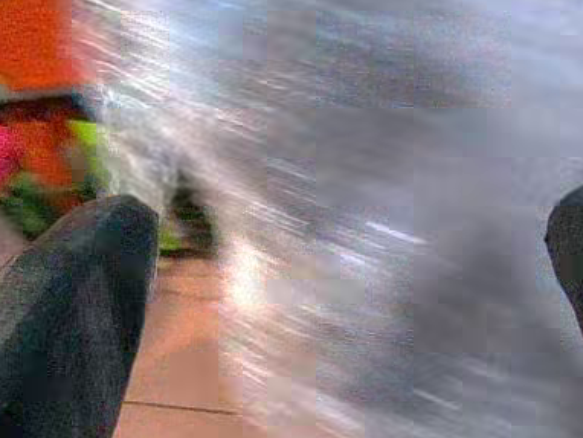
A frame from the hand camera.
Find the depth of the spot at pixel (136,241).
About 9.0 centimeters from the camera.
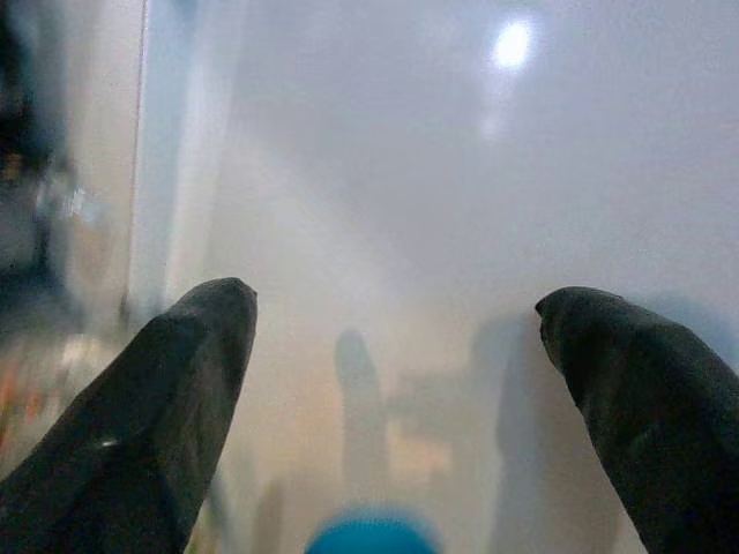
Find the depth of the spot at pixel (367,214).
About 20.5 centimeters from the camera.
